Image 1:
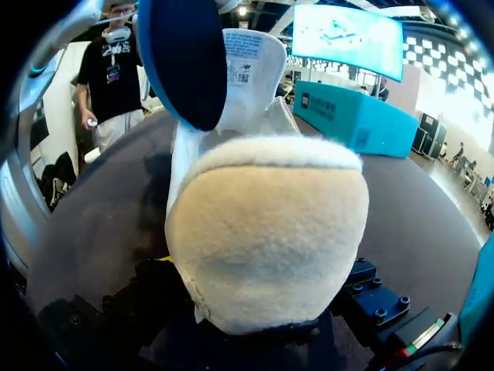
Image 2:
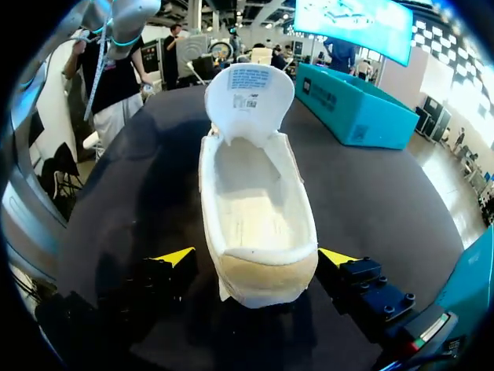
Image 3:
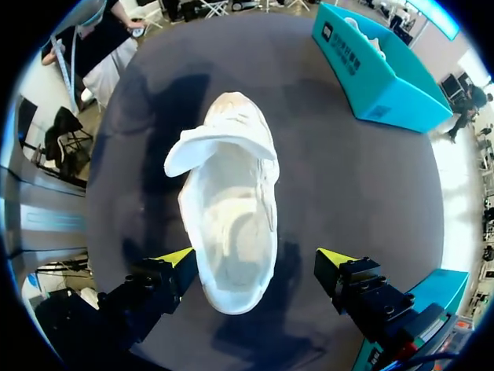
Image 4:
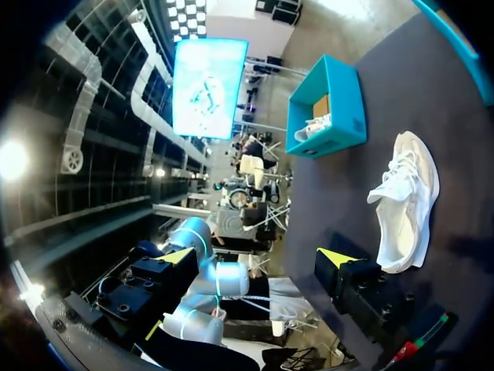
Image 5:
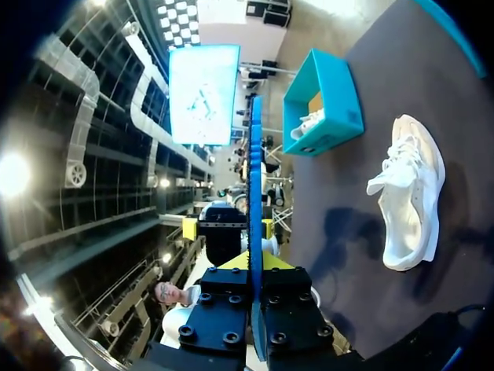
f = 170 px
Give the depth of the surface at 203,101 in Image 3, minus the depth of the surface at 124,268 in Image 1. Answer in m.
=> 0.176 m
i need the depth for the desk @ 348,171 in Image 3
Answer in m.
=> 0.245 m
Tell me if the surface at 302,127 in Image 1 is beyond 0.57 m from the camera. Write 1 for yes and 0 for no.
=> 0
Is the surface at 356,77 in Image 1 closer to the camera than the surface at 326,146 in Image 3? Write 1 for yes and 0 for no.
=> 0
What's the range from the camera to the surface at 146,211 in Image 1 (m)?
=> 0.174 m
